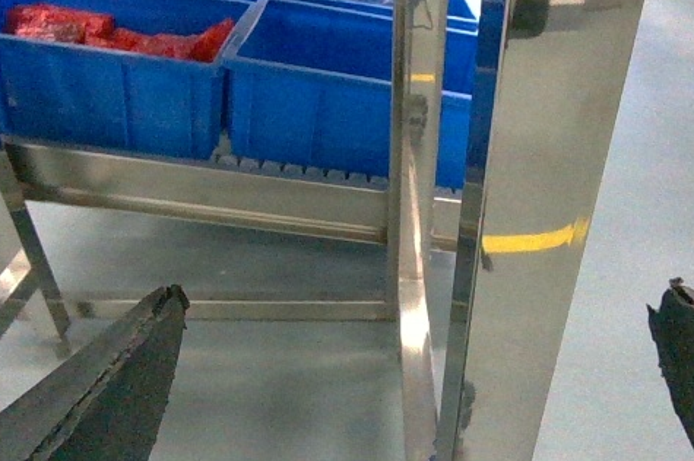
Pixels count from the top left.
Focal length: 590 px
forward reach from fingertips to the steel post seen at (542, 72) (m) = 0.082
the steel post seen at (542, 72) offset from gripper (L/R) (m) = right 0.041
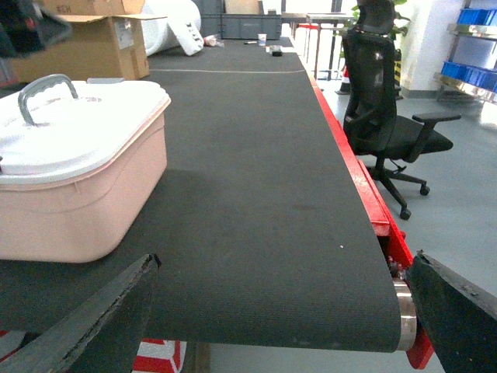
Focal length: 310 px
forward reach from fingertips to the box seen at (77, 209) (m) = 0.203
the grey handle seen at (42, 83) offset from gripper (L/R) (m) = left 0.284
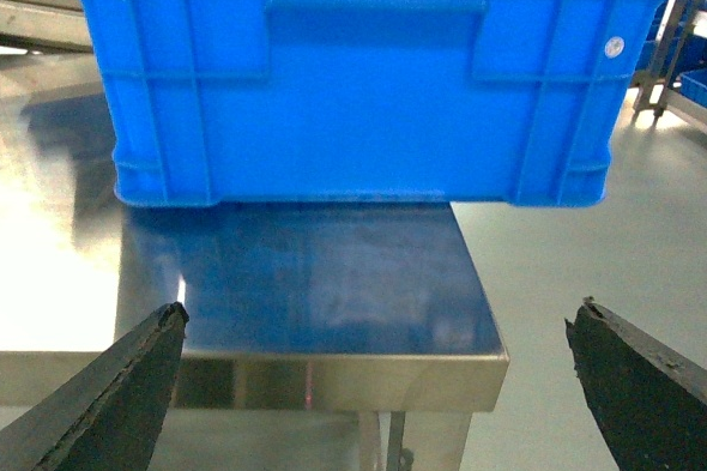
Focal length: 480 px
forward reach from fingertips to the large blue crate seen at (348, 55) (m) = 0.191
the large blue crate seen at (348, 55) offset from gripper (L/R) (m) = left 0.002
